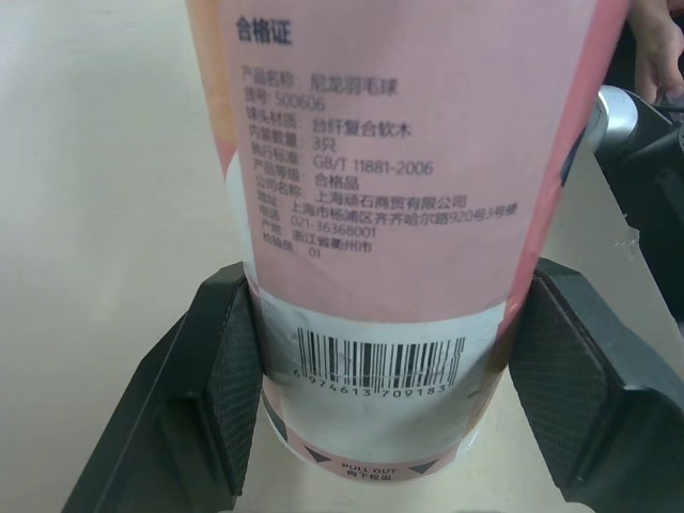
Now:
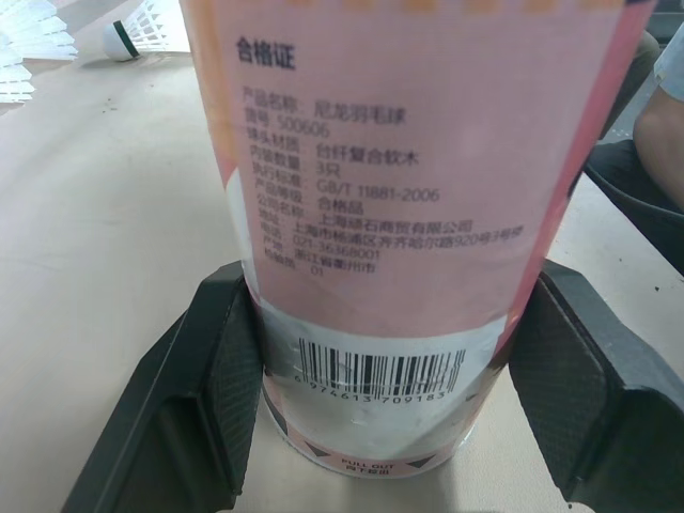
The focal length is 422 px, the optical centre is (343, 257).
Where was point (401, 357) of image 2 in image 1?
moved
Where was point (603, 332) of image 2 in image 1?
on the gripper
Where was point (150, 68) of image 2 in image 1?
out of view
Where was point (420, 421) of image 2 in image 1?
moved
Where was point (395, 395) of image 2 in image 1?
moved
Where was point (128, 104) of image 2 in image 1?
out of view
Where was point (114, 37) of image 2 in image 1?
out of view
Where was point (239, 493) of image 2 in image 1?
on the gripper
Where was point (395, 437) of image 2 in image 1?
moved
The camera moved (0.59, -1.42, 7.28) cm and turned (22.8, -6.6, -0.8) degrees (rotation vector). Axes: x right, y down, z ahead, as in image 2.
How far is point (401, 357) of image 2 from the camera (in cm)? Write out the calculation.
Match in image 1: it moved, so can't triangulate
Depth ≈ 6.3 cm
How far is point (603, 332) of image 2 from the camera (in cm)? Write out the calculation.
Match in image 1: it moves with the camera, so can't triangulate
Depth ≈ 6.1 cm
